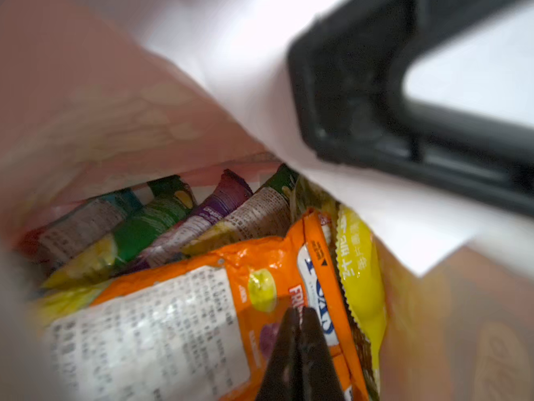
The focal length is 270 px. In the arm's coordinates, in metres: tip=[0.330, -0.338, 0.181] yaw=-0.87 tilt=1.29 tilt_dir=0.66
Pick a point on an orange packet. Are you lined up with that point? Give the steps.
Orange packet: at (180, 324)
Going straight down, the gripper lands at: (300, 328)
Offset right in the image ≈ -0.040 m
Offset up in the image ≈ -0.001 m
Image right, in the arm's axes = (cos(yaw), sin(yaw)) = (cos(-0.87), sin(-0.87)) = (0.645, -0.764)
Image up, in the arm's axes = (-sin(yaw), cos(yaw)) = (0.764, 0.645)
Move = offset right × image right + offset up × image up = -0.040 × (0.645, -0.764) + (-0.001) × (0.764, 0.645) = (-0.027, 0.030) m
New position = tip + move = (0.330, -0.338) + (-0.027, 0.030) = (0.303, -0.308) m
Length of the move = √((-0.027)² + 0.030²) = 0.040 m
Lined up (within 0.02 m)? 0.040 ≥ 0.02, so no
